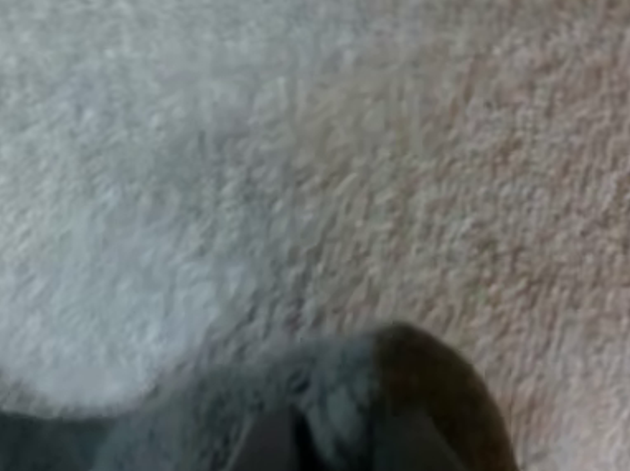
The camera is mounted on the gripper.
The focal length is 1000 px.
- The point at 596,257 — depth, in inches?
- about 9.0 inches
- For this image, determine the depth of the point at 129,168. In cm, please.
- about 25.0 centimetres
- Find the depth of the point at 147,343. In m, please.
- about 0.248 metres
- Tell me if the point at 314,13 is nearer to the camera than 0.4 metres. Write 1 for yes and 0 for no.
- 1
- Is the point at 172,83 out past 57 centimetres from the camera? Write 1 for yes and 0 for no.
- 0
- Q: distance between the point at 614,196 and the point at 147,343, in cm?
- about 11.6 centimetres
